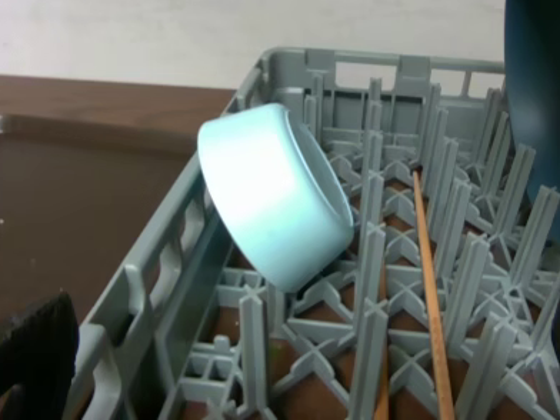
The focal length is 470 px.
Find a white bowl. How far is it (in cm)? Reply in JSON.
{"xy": [280, 200], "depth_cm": 23.8}
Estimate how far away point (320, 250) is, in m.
0.254
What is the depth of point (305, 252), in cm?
24.8
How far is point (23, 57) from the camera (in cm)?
62.8
